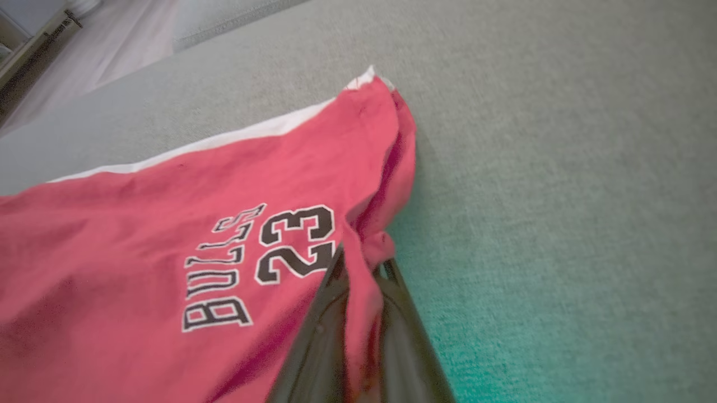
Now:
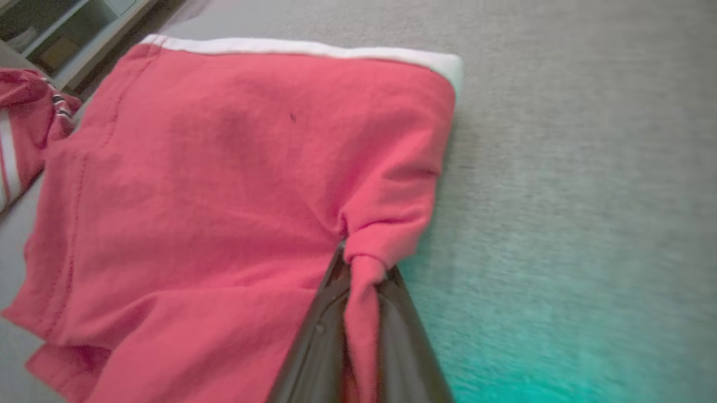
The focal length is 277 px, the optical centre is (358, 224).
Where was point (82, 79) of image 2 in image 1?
out of view
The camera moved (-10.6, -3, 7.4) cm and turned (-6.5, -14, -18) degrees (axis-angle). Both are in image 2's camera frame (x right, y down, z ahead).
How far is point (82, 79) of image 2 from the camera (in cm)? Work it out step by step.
Same point in image 1: out of view, so can't triangulate
Estimated depth ~ 165.2 cm
